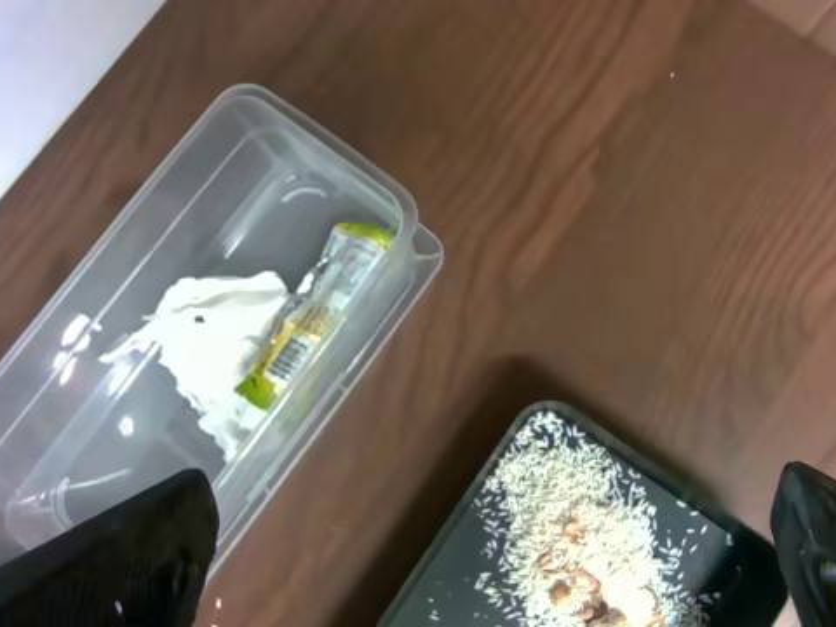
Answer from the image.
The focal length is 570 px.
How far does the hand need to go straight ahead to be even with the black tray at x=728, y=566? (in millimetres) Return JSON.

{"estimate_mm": 190}

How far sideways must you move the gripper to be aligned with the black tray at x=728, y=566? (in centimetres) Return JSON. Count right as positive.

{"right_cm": 15.8}

